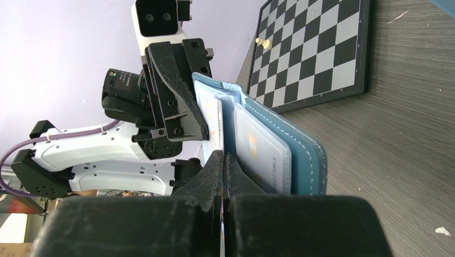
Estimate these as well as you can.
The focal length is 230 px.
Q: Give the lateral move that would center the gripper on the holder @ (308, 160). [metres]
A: About 0.029 metres right, I think.
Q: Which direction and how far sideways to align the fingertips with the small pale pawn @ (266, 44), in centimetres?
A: My estimate is 8.7 centimetres right.
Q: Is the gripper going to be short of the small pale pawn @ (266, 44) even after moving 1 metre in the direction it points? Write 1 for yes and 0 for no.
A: 0
